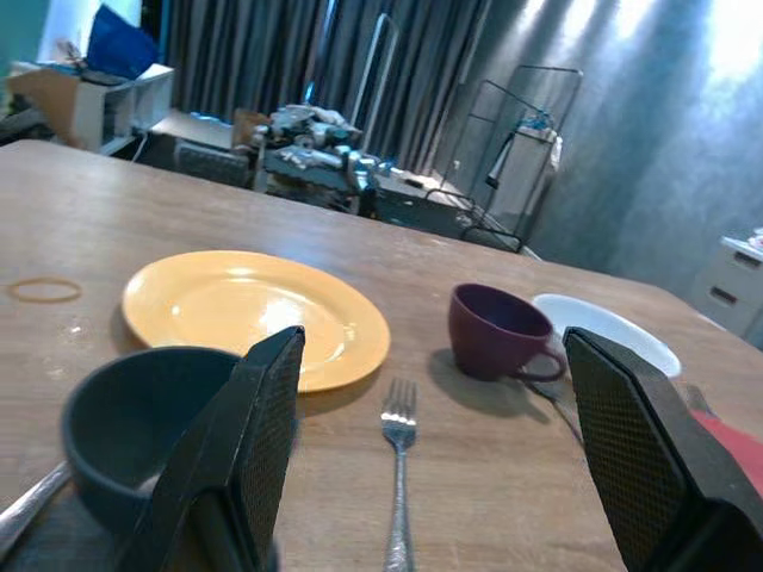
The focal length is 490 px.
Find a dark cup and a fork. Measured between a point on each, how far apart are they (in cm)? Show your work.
Dark cup: pixel (498, 330), depth ~ 37.9 cm
Fork: pixel (398, 414), depth ~ 34.0 cm
Difference in the image plane ~ 9.7 cm
Depth difference = 37.9 - 34.0 = 3.9 cm
Distance = sqrt(difference in the image plane**2 + depth difference**2) = sqrt(9.7**2 + 3.9**2) = 10.5 cm
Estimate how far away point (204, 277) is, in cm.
42.0
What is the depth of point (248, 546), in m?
0.070
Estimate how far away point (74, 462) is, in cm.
16.9
